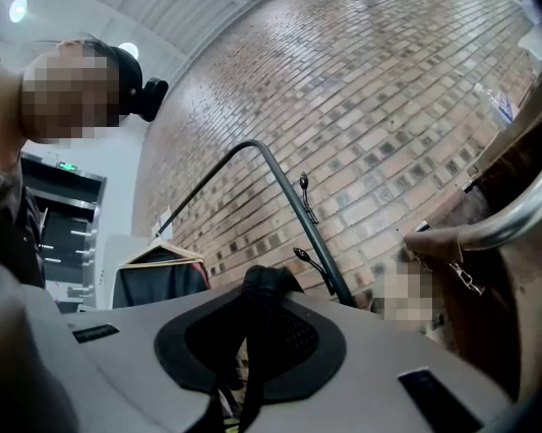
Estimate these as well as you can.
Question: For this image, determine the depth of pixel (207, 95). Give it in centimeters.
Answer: ~125.3 centimeters.

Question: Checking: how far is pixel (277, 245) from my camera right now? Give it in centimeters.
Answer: ~61.8 centimeters.

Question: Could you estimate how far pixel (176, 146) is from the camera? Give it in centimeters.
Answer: ~138.5 centimeters.

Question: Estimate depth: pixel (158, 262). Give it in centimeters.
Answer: ~69.1 centimeters.

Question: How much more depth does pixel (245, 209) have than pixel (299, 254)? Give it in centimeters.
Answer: ~40.2 centimeters.

